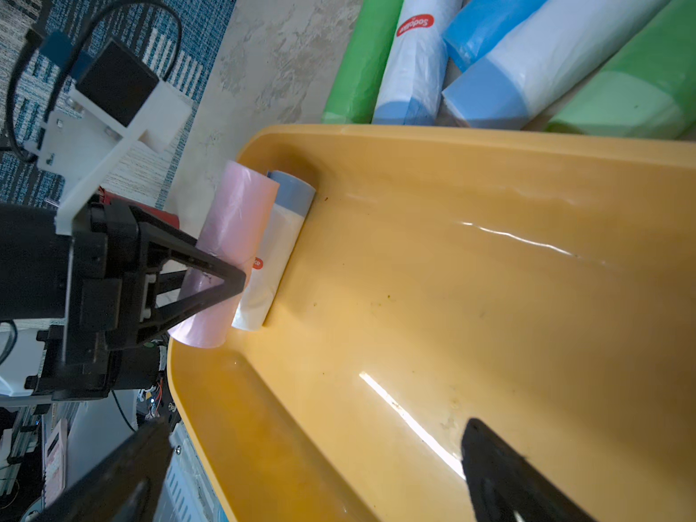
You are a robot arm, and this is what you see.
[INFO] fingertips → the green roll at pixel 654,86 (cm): 19.2
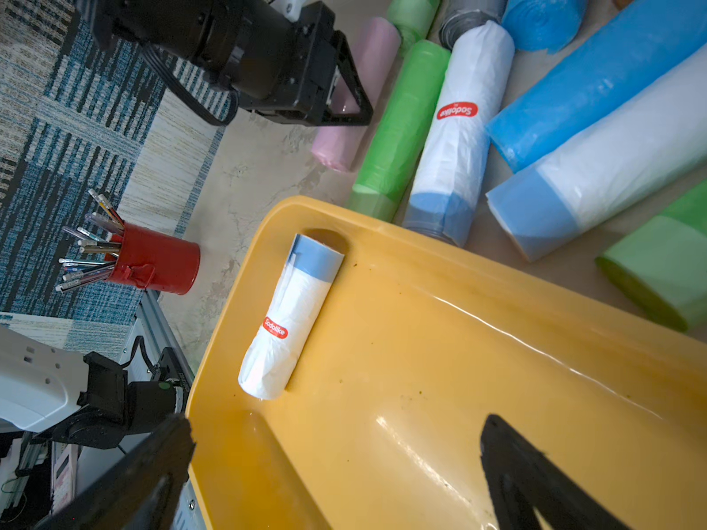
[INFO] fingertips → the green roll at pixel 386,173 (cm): 20.2
